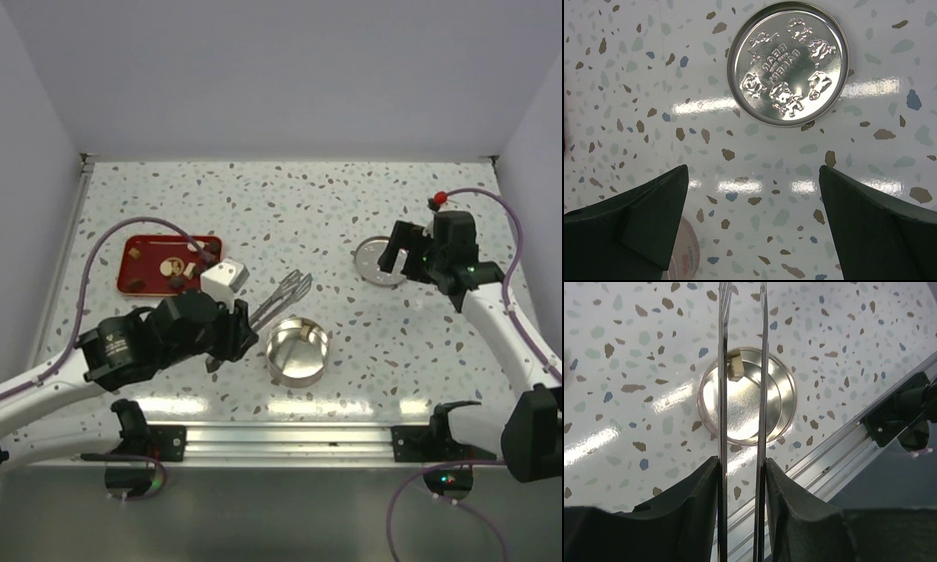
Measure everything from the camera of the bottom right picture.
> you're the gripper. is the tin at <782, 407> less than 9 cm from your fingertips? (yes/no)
No.
